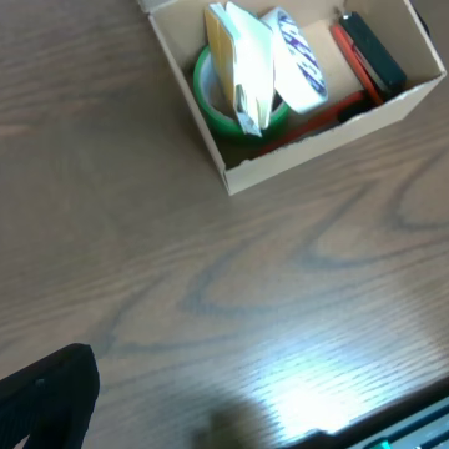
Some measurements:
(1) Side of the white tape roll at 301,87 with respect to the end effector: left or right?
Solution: Right.
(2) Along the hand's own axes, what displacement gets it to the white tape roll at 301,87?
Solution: 0.6 in to the right, then 1.1 in up, then 10.9 in forward.
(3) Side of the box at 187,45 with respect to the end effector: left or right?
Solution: Left.
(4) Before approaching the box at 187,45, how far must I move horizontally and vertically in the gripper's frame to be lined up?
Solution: 3.3 in to the left, then 2.3 in up.
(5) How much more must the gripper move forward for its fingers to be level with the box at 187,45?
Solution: Approx. 12.8 in.
